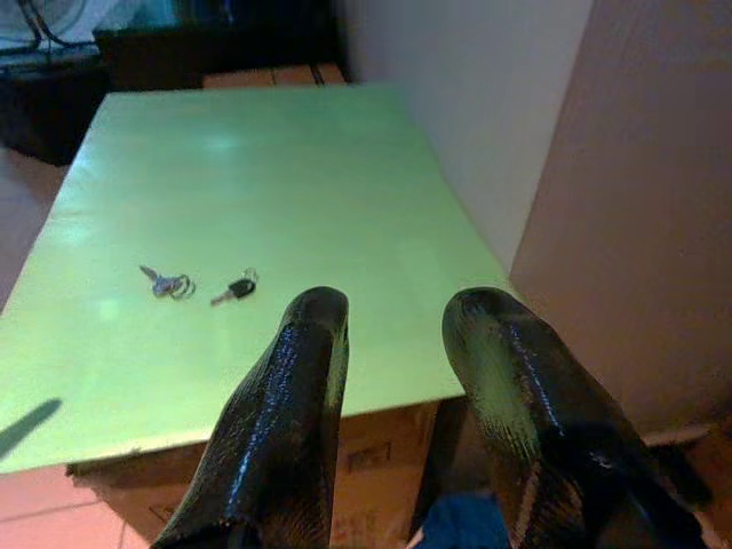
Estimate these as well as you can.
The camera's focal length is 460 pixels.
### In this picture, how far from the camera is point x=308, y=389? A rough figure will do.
7 cm.

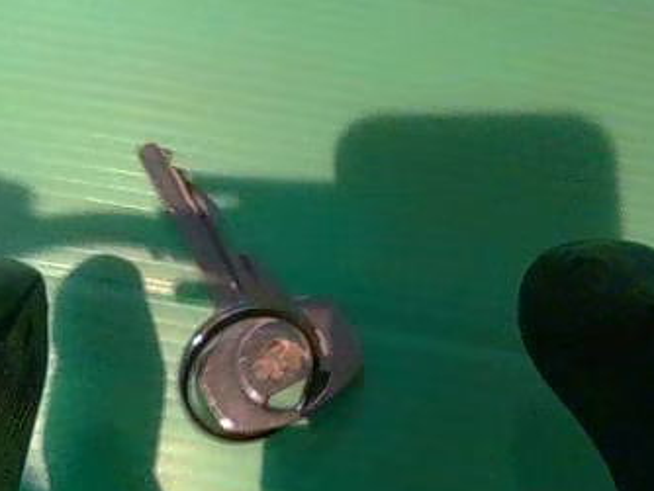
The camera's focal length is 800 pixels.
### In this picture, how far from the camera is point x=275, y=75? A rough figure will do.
13 cm.

